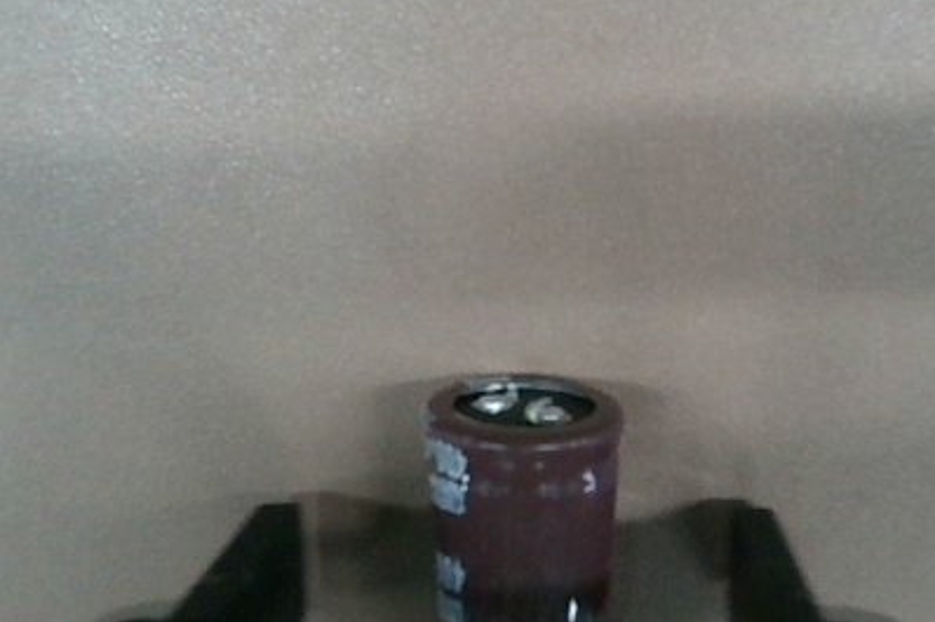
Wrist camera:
Prompt: Which direction along each gripper axis, and how far, to get the fingertips on the dark red capacitor at 522,562 (millimetres)?
Response: right 4 mm / up 21 mm / back 40 mm

